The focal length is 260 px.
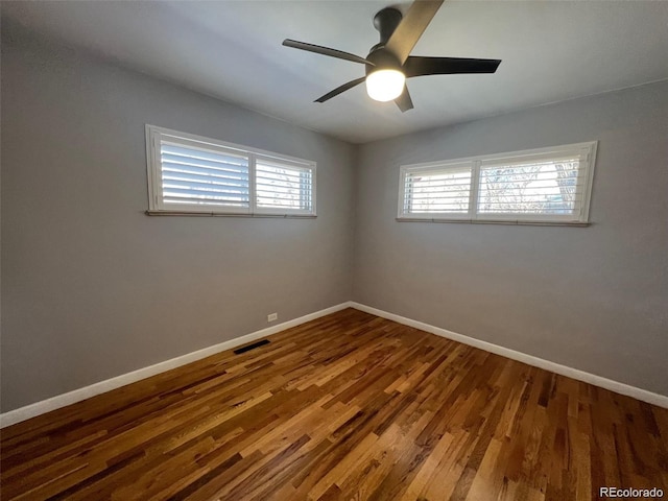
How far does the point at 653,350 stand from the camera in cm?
208

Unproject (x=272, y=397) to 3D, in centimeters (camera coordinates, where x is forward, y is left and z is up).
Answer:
(205, 48, -116)

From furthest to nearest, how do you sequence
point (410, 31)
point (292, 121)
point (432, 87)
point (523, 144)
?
point (292, 121) → point (523, 144) → point (432, 87) → point (410, 31)

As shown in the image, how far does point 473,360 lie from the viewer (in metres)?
2.67

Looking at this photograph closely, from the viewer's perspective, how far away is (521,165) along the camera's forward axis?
2598mm

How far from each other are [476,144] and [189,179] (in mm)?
2957

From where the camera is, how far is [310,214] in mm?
3422

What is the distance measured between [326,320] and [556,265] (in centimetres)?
264

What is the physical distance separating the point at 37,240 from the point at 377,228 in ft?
10.9

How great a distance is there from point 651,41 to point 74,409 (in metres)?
4.49

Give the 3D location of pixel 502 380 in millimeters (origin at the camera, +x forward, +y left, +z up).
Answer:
(2352, -1527, -1177)

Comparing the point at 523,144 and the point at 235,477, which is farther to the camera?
the point at 523,144

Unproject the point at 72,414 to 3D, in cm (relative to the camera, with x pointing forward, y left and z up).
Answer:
(183, 184, -116)

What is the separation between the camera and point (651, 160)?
6.63 ft

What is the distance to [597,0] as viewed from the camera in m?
1.29

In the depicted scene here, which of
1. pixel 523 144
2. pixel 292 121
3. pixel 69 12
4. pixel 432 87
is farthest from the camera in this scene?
pixel 292 121

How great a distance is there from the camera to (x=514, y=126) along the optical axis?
8.54 ft

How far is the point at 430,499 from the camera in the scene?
1.33 metres

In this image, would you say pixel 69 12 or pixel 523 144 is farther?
pixel 523 144

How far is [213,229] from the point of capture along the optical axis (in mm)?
2557

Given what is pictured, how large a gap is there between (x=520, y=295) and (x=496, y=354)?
69 centimetres

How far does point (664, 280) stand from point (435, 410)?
2.06 m
